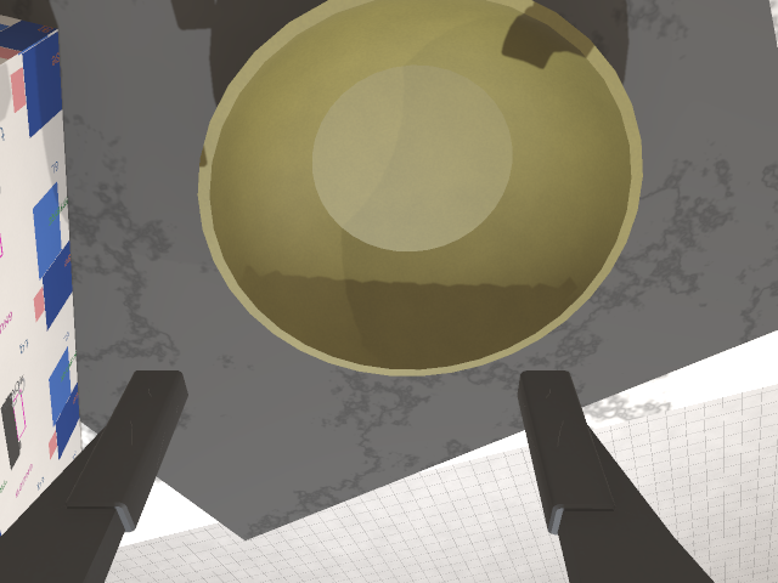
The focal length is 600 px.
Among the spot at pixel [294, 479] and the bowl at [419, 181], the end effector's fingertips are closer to the bowl at [419, 181].
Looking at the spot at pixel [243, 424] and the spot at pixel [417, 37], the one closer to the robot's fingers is the spot at pixel [417, 37].
